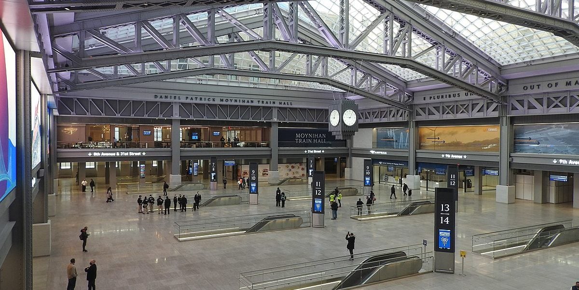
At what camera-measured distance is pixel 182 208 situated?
28.4m

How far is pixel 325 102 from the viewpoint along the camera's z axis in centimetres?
5088

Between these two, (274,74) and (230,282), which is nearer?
(230,282)

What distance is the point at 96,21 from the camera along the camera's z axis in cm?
1669

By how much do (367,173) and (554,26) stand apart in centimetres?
2294

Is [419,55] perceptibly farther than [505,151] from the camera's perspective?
No

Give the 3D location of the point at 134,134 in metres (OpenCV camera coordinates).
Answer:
(-17.89, -1.20, 46.19)

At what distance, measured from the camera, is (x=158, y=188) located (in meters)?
40.2

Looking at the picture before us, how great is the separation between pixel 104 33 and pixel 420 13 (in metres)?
21.1

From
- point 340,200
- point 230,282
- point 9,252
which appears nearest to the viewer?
point 9,252

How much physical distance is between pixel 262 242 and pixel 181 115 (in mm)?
26320

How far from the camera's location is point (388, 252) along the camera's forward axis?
18.1 metres

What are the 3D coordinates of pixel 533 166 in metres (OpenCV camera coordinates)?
(19.85, 1.71, 32.53)

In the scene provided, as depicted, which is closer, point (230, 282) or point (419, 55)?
point (230, 282)

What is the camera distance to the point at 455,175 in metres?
32.0

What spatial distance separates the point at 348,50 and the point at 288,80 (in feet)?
86.8

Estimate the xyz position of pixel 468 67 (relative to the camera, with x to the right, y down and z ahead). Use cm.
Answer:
(1384, -596, 3100)

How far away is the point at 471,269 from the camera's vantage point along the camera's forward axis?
634 inches

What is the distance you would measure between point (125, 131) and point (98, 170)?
27.2ft

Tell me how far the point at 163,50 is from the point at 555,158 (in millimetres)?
29714

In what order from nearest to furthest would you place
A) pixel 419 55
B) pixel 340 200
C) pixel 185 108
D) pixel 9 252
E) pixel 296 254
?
pixel 9 252 → pixel 296 254 → pixel 419 55 → pixel 340 200 → pixel 185 108

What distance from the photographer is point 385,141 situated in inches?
1921

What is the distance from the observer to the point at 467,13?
1341cm
